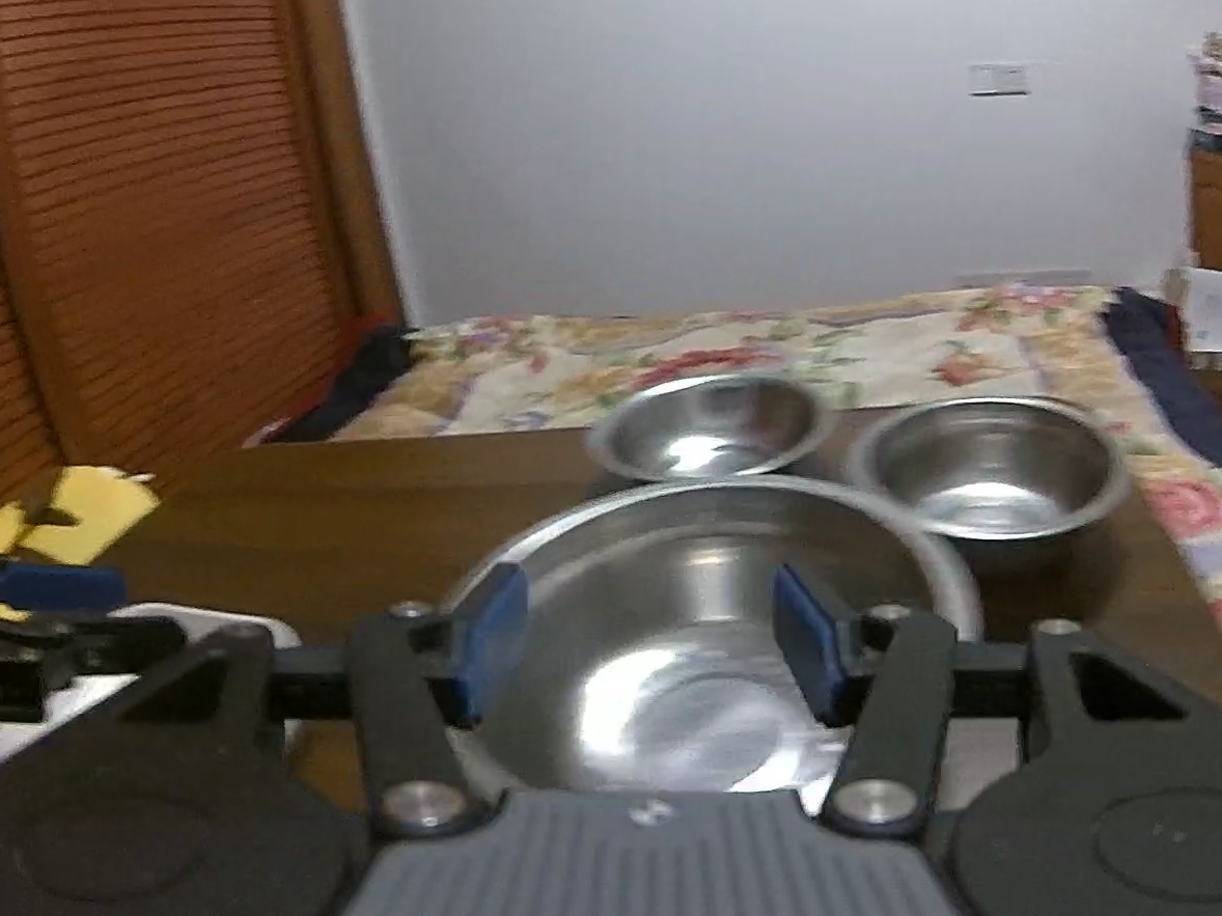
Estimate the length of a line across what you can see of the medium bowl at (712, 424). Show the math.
Physical size: about 13.1 cm
Edges: (587, 440), (831, 414)
Size in the image = sqrt((831 - 587)^2 + (440 - 414)^2) = 245 px
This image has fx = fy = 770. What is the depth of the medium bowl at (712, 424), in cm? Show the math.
Distance from the camera = focal length * physical size / size in the image = 770 * 13.1 / 245 = 41.2 cm
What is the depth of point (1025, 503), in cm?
34.3
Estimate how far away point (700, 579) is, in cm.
30.1
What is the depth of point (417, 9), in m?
2.102
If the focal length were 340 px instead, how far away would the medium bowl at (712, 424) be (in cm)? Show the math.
Distance from the camera = focal length * physical size / size in the image = 340 * 13.1 / 245 = 18.2 cm
